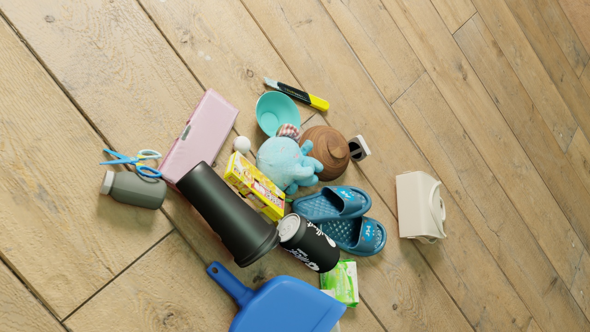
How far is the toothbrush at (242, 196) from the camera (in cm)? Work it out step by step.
Edge pixels: (239, 194), (293, 201)
Actual size across the line of sight ≈ 11.8 cm
Size in the image = √((293 - 239)² + (201 - 194)²) = 54 px
Focal length ≈ 420 px
Depth = focal length · actual size / size in the image = 420 · 11.8 / 54 = 91.8 cm
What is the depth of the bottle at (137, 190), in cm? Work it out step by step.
Edge pixels: (102, 181), (165, 197)
Actual size across the line of sight ≈ 12.0 cm
Size in the image = √((165 - 102)² + (197 - 181)²) = 65 px
Depth = focal length · actual size / size in the image = 420 · 12.0 / 65 = 77.5 cm
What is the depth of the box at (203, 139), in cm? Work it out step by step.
Edge pixels: (225, 99), (172, 187)
Actual size across the line of sight ≈ 21.9 cm
Size in the image = √((225 - 172)² + (187 - 99)²) = 103 px
Depth = focal length · actual size / size in the image = 420 · 21.9 / 103 = 89.3 cm
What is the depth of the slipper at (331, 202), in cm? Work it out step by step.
Edge pixels: (291, 208), (370, 198)
Actual size across the line of sight ≈ 19.1 cm
Size in the image = √((370 - 291)² + (208 - 198)²) = 80 px
Depth = focal length · actual size / size in the image = 420 · 19.1 / 80 = 100.3 cm
